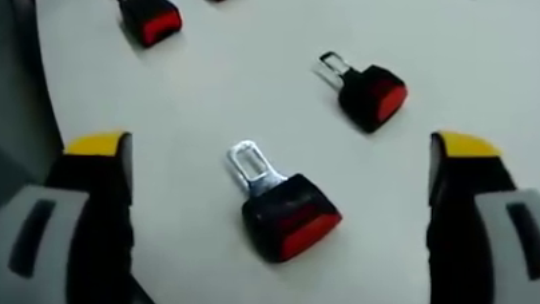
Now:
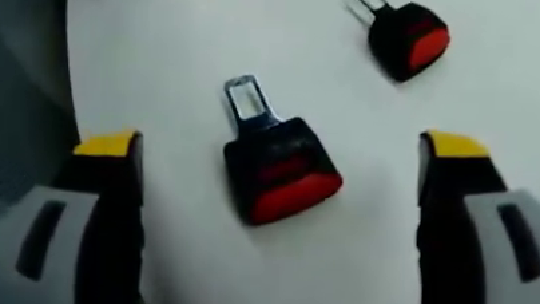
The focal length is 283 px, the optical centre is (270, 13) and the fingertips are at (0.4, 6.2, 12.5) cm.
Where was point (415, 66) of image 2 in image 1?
[381, 119]
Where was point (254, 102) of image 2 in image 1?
[257, 165]
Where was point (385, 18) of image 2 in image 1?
[352, 81]
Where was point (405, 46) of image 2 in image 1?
[373, 104]
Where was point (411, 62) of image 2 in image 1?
[378, 117]
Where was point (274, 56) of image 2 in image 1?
[262, 122]
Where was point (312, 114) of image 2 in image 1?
[306, 168]
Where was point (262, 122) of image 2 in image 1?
[268, 182]
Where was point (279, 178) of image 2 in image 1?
[295, 224]
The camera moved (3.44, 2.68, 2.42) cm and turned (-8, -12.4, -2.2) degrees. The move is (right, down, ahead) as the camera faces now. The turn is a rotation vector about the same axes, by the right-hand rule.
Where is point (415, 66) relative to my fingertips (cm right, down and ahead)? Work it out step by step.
In image 1: (381, 119)
Lens distortion: significant, but it mostly cancels in the depth
With the camera's turn undone = (381, 119) rotated by (8, 12.4, 2.2) degrees = (448, 91)
Shift in x = 448 - 415 = 33 px
Pixels from centre = 448 - 270 = 178 px
Depth = (focal length * move right - pixels from centre * move ahead) / shift = (283 * 3.44 - 178 * 2.42) / 33 = (973.52 - 430.76) / 33 = 542.76 / 33 = 16.4 cm
Right of the camera: about 9.2 cm
Down from the camera: about 3.4 cm
Offset = (right, down, depth) - fingertips = (9.2, 3.4, 16.4) - (0.4, 6.2, 12.5) = (8.8, -2.8, 3.9) cm
Between the fingers? no
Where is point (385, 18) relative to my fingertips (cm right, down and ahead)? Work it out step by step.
In image 1: (352, 81)
Lens distortion: small
With the camera's turn undone = (352, 81) rotated by (8, 12.4, 2.2) degrees = (419, 49)
Shift in x = 419 - 385 = 34 px
Pixels from centre = 419 - 270 = 149 px
Depth = (focal length * move right - pixels from centre * move ahead) / shift = (283 * 3.44 - 149 * 2.42) / 34 = (973.52 - 360.58) / 34 = 612.94 / 34 = 18.0 cm
Right of the camera: about 7.7 cm
Down from the camera: about 0.3 cm
Offset = (right, down, depth) - fingertips = (7.7, 0.3, 18.0) - (0.4, 6.2, 12.5) = (7.3, -5.9, 5.5) cm
Between the fingers? no
